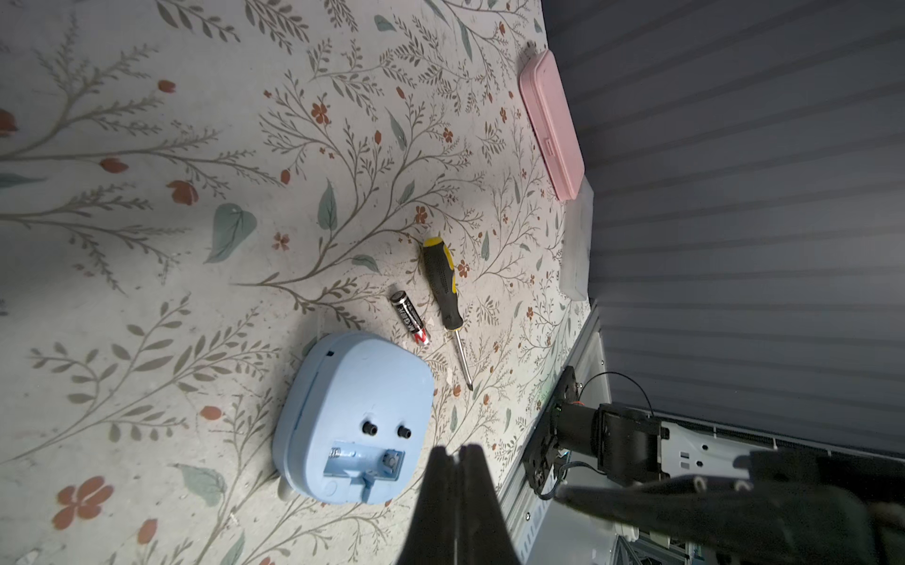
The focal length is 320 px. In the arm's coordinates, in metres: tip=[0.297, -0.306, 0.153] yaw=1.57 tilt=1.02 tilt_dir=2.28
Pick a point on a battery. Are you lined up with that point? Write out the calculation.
Battery: pixel (400, 301)
Spot straight below the gripper: (267, 397)
Gap right in the picture ≈ 0.089 m
Gap up in the picture ≈ 0.055 m
Picture right, in the arm's axes = (cos(yaw), sin(yaw)) = (cos(1.57), sin(1.57)) = (0.001, 1.000)
Picture up, in the arm's axes = (-sin(yaw), cos(yaw)) = (-1.000, 0.001)
Move = gap right * picture right + gap up * picture up = 0.089 * (0.001, 1.000) + 0.055 * (-1.000, 0.001) = (-0.055, 0.089) m
New position = tip + move = (0.297, -0.306) + (-0.055, 0.089) = (0.242, -0.217) m
Distance to move = sqrt((-0.055)^2 + 0.089^2) = 0.105 m
Lined up (within 0.02 m)? 0.105 >= 0.02, so no
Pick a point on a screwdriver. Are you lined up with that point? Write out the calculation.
Screwdriver: pixel (438, 257)
Spot straight below the gripper: (267, 397)
Gap right in the picture ≈ 0.117 m
Gap up in the picture ≈ 0.089 m
Picture right, in the arm's axes = (cos(yaw), sin(yaw)) = (cos(1.57), sin(1.57)) = (0.001, 1.000)
Picture up, in the arm's axes = (-sin(yaw), cos(yaw)) = (-1.000, 0.001)
Move = gap right * picture right + gap up * picture up = 0.117 * (0.001, 1.000) + 0.089 * (-1.000, 0.001) = (-0.089, 0.117) m
New position = tip + move = (0.297, -0.306) + (-0.089, 0.117) = (0.208, -0.189) m
Distance to move = sqrt((-0.089)^2 + 0.117^2) = 0.147 m
Lined up (within 0.02 m)? 0.147 >= 0.02, so no
